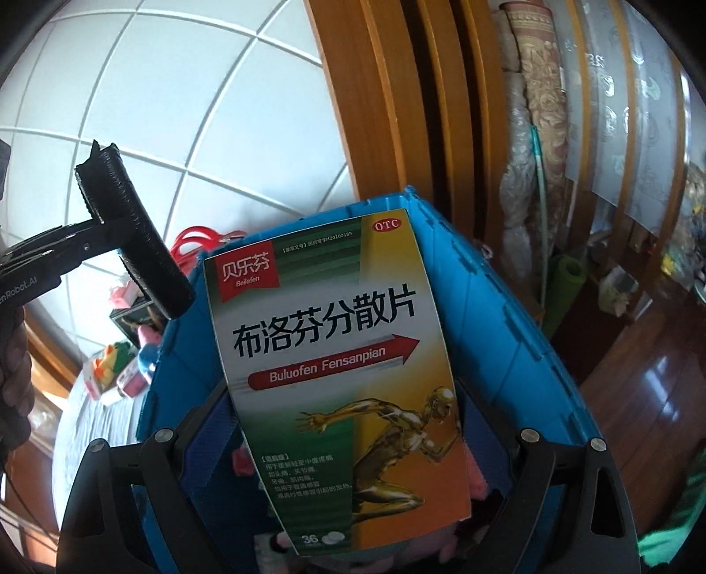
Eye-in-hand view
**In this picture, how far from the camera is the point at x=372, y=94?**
Approximately 55.5 cm.

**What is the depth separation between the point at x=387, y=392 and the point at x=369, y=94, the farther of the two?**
Around 46.1 cm deeper.

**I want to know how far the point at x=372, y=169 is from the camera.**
The depth is 70.3 cm.

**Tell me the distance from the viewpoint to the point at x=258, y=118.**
The point at x=258, y=118 sits about 63.6 cm away.

